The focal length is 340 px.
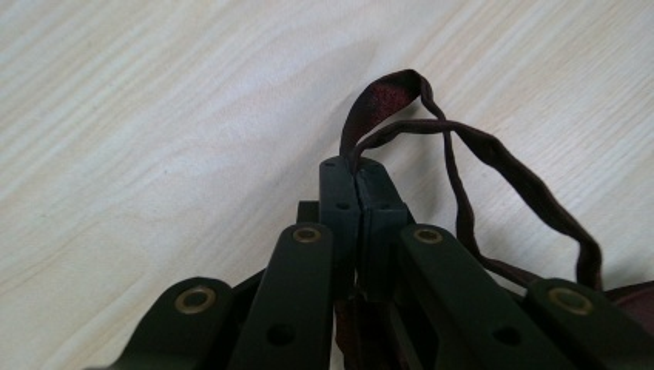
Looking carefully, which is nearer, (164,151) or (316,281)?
(316,281)

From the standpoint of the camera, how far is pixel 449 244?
0.242 ft

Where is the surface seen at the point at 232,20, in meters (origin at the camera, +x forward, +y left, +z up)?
(0.136, 0.038, 0.067)

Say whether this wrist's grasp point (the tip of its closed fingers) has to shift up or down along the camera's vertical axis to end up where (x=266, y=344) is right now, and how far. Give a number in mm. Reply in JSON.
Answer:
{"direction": "down", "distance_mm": 17}

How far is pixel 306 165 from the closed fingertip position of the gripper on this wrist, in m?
0.029

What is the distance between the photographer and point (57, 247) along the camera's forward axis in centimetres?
13.0

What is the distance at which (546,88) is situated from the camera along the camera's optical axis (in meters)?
0.131

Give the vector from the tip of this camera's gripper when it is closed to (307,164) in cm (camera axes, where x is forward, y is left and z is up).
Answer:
(1.8, 1.8, 1.5)

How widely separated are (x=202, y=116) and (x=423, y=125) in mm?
85

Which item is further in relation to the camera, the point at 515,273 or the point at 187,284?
the point at 515,273

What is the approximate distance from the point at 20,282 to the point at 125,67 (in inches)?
3.70

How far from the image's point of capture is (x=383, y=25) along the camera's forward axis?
134 millimetres

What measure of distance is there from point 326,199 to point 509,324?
0.051 metres

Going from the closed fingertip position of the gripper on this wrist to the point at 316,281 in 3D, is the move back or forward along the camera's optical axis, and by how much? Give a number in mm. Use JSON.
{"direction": "back", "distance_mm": 50}

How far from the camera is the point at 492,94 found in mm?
131

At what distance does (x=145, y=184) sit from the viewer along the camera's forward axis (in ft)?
0.430

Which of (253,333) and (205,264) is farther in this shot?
(205,264)

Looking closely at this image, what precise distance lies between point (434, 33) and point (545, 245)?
93 millimetres

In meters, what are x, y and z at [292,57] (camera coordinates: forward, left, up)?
(0.134, 0.013, 0.051)

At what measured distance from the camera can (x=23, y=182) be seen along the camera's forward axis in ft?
0.433

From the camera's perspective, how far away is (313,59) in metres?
0.134

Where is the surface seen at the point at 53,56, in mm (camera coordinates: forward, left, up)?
(136, 112, 53)

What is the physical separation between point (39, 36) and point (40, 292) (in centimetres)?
10.3

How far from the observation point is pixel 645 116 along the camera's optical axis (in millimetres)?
130

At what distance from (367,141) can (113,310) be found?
11.6 centimetres
